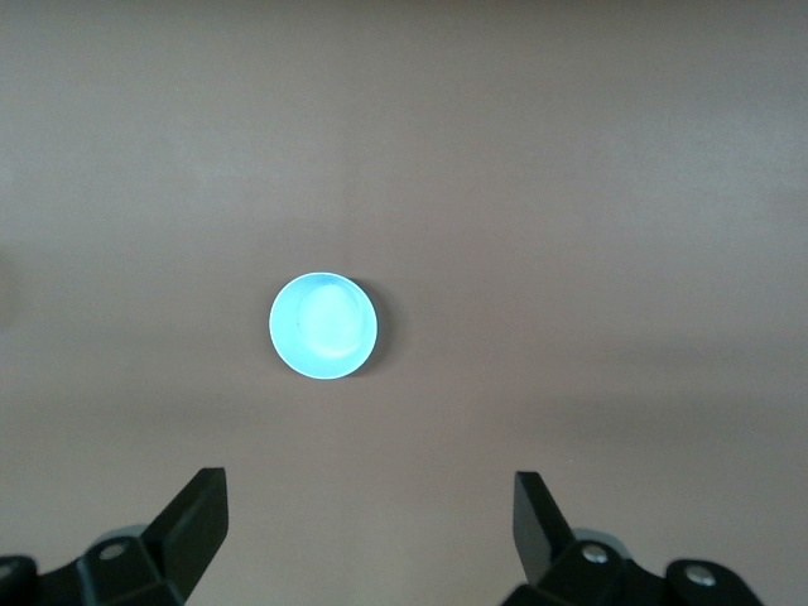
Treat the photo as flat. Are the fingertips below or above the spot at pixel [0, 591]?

Above

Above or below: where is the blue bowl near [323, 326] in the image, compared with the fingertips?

Above

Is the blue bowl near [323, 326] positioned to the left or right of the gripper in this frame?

Left

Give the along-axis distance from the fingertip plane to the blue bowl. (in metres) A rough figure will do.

Roughly 0.41 m

